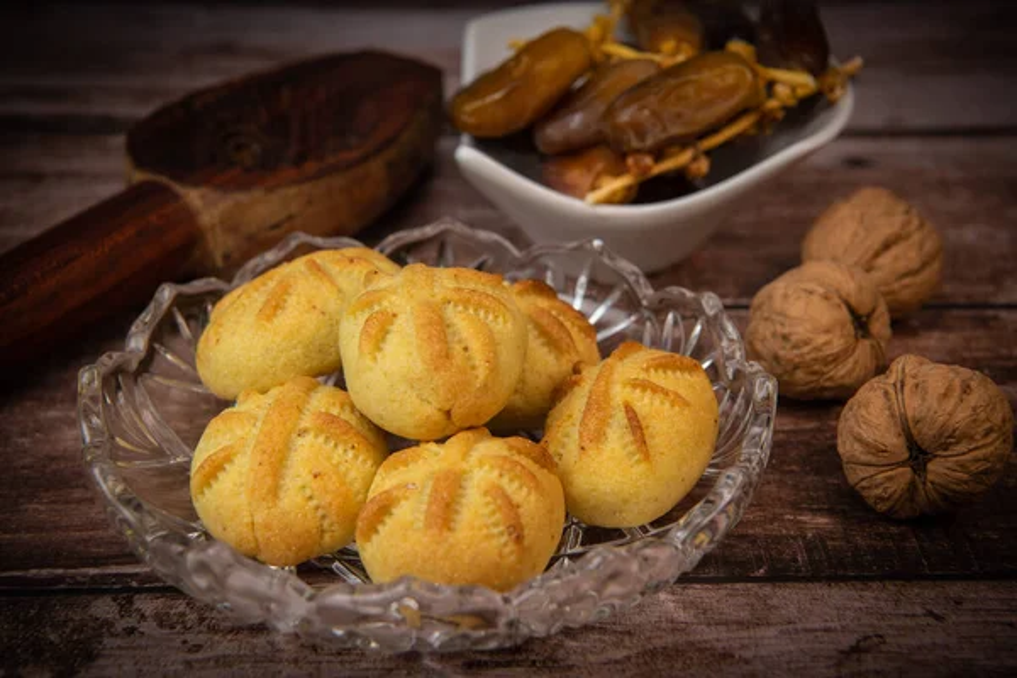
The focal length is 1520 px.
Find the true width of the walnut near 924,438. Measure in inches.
1.5 inches.
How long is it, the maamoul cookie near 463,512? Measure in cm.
4.2 centimetres.
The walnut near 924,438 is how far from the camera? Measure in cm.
34.9 centimetres.
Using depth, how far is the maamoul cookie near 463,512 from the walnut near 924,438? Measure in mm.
113 millimetres.
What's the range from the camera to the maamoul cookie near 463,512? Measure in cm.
30.8 centimetres.
